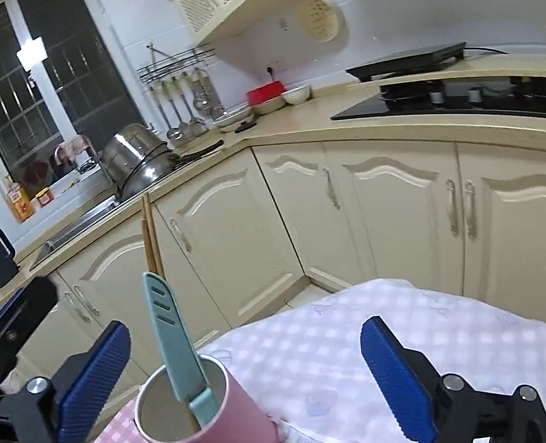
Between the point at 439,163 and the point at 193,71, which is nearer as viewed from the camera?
the point at 439,163

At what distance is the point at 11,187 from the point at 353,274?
1.68 metres

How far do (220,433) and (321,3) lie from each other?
4.744ft

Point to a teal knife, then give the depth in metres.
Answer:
(173, 342), 0.199 metres

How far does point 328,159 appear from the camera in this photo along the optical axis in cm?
87.2

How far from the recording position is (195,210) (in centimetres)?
109.6

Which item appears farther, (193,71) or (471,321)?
(193,71)

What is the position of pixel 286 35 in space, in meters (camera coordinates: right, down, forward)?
(0.089, -0.978, 1.383)

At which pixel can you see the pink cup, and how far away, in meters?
(223, 440), 0.157 meters

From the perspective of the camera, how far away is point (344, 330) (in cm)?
31.0

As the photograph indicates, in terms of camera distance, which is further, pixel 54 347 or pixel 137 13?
pixel 137 13

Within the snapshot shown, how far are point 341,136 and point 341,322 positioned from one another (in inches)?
22.17

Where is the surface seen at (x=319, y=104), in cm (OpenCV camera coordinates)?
(20.6, -50.8, 124.1)

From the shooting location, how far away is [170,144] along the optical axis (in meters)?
1.53

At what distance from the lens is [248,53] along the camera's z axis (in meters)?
1.68

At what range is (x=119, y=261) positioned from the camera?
96.1cm

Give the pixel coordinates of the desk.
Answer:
(367, 376)

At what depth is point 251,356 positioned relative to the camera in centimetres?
32.6

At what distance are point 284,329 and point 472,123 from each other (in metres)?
0.50

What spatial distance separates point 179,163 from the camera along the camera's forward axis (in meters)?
1.15
